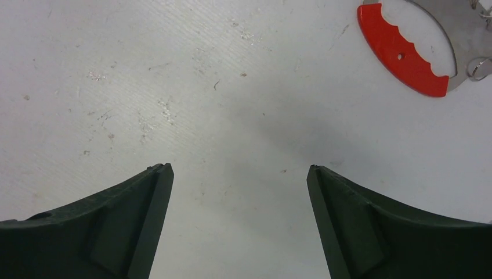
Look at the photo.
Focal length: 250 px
Relative to my gripper, is the silver metal sheet at (461,29) on the left or the right?
Answer: right
What forward advance puts the fingertips level with the silver metal sheet at (461,29)?
Answer: 5.5 inches
